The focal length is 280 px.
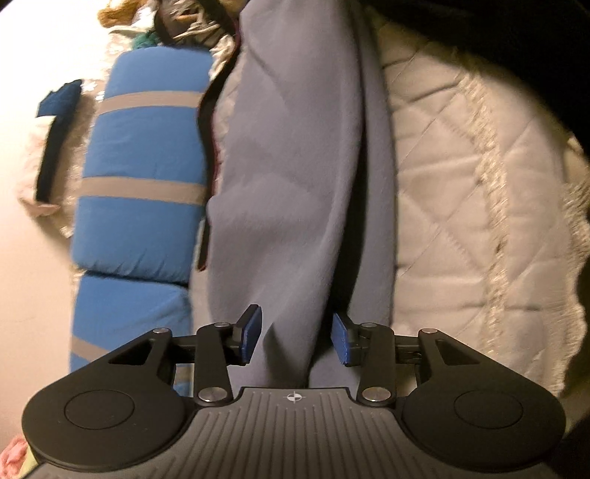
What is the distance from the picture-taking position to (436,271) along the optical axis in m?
0.123

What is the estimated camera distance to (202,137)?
0.549 meters

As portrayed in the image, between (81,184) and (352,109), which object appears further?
(81,184)

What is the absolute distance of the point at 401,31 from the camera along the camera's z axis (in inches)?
5.40

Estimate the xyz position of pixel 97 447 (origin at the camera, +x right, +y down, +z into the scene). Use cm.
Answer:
(-4.1, 4.2, 3.4)

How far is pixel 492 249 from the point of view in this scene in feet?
0.329

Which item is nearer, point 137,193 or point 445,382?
point 445,382

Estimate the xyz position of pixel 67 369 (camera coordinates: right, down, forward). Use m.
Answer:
(-0.891, 0.490, 0.741)

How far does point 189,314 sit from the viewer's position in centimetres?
58.1

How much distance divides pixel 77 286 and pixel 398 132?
2.756 feet

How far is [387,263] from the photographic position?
141 millimetres

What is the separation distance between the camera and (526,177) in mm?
87

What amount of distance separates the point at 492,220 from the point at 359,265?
0.073 m

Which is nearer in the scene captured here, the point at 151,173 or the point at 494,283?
the point at 494,283

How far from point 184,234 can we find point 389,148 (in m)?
0.532

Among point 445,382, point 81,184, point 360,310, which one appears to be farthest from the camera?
point 81,184

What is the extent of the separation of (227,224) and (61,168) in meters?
0.720

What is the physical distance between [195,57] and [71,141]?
0.433 meters

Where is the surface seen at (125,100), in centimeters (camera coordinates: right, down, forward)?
(-41.6, -35.1, 54.4)

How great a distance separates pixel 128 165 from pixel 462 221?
2.129ft

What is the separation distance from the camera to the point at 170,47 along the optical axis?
567 mm

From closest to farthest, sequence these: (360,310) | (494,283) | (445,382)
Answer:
(445,382) → (494,283) → (360,310)

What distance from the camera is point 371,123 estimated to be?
14.7cm
